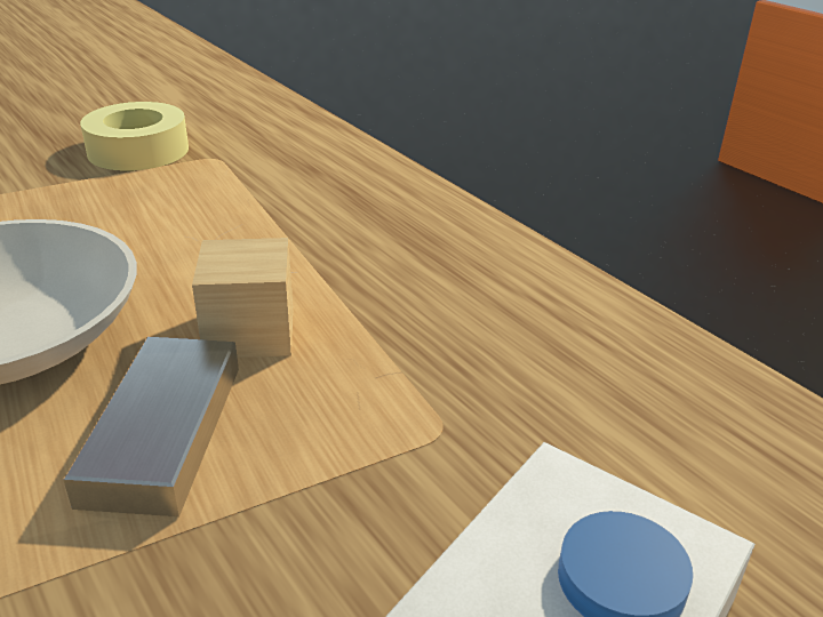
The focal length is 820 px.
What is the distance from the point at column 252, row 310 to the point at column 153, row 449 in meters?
0.068 m

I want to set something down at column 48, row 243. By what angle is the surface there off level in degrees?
55 degrees

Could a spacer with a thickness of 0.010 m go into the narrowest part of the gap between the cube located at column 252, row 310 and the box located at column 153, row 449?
Nope

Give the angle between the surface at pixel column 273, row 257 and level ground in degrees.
0 degrees

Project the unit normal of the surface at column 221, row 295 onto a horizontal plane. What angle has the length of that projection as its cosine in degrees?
0 degrees

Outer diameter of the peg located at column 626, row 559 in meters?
0.031 m

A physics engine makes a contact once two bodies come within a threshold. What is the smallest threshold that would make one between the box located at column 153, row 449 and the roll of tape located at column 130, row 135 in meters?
0.181 m

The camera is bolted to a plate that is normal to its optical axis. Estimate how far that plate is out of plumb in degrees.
33 degrees

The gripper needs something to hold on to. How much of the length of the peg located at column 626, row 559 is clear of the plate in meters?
0.007 m

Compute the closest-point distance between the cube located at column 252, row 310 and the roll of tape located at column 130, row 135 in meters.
0.151 m

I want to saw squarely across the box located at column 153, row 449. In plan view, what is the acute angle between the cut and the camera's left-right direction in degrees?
3 degrees

